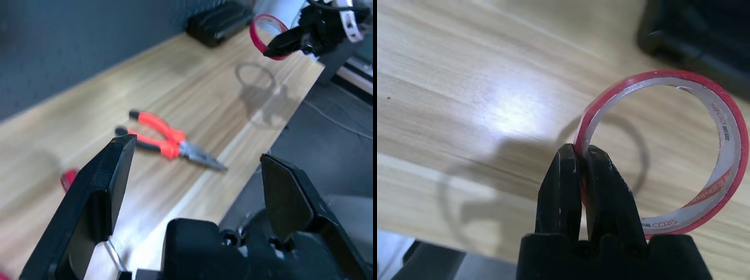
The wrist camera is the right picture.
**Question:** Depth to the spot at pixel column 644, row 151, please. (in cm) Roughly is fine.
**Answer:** approximately 23 centimeters

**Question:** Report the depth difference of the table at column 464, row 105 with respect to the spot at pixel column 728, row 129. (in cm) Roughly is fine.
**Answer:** approximately 6 centimeters

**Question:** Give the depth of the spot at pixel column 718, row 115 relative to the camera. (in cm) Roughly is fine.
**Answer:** approximately 13 centimeters

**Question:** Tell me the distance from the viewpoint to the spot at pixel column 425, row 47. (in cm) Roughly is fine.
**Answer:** approximately 19 centimeters

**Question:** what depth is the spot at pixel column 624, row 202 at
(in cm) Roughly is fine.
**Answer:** approximately 8 centimeters

